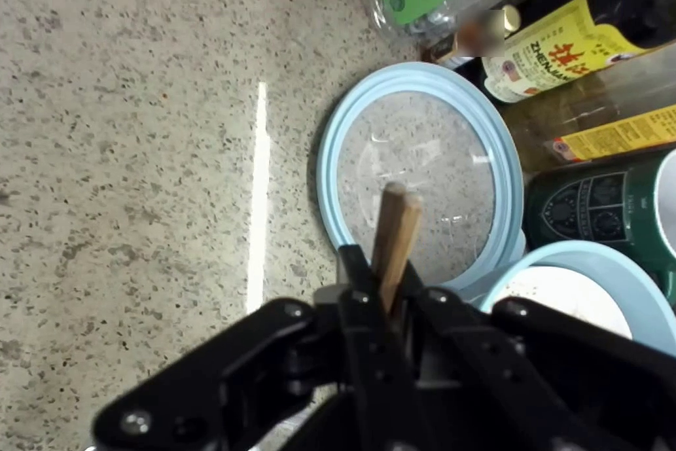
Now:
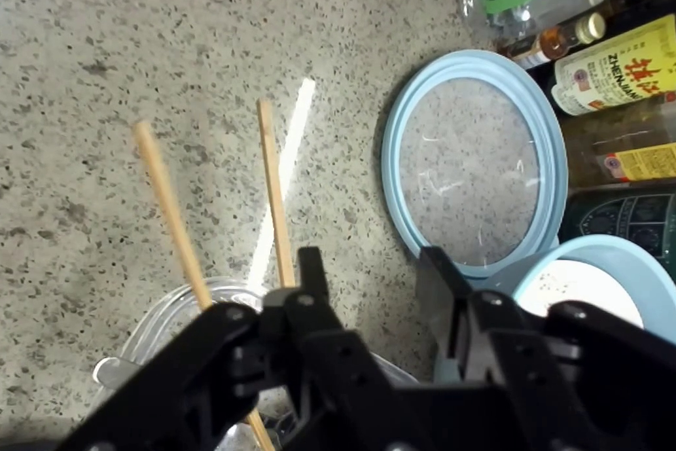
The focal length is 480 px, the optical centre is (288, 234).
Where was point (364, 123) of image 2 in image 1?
[294, 170]
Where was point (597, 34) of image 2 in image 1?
[512, 27]
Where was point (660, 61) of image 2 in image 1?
[582, 44]
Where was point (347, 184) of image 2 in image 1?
[288, 238]
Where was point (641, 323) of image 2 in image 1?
[619, 309]
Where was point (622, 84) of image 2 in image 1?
[550, 70]
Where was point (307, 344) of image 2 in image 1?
on the gripper
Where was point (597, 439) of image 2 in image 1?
on the gripper
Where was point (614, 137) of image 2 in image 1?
[557, 122]
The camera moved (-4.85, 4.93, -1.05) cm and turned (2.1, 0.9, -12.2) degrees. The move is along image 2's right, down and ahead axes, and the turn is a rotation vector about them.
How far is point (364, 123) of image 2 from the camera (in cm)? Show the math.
In image 1: (294, 170)
Lens distortion: small
Without the rotation = (294, 170) rotated by (-2.1, -0.9, 12.2) degrees = (298, 190)
Parallax in y = 190 - 123 = 67 px
Pixels from centre = 190 - 234 = -44 px
Depth = (focal length * move down - pixels from centre * move ahead) / parallax = (480 * 4.93 - (-44) * (-1.05)) / 67 = (2366.4 - 46.2) / 67 = 2320.2 / 67 = 34.6 cm
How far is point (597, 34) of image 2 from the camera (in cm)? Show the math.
In image 1: (512, 27)
Lens distortion: small
Without the rotation = (512, 27) rotated by (-2.1, -0.9, 12.2) degrees = (536, 99)
Parallax in y = 99 - 34 = 65 px
Pixels from centre = 99 - 234 = -135 px
Depth = (focal length * move down - pixels from centre * move ahead) / parallax = (480 * 4.93 - (-135) * (-1.05)) / 65 = (2366.4 - 141.75) / 65 = 2224.65 / 65 = 34.2 cm
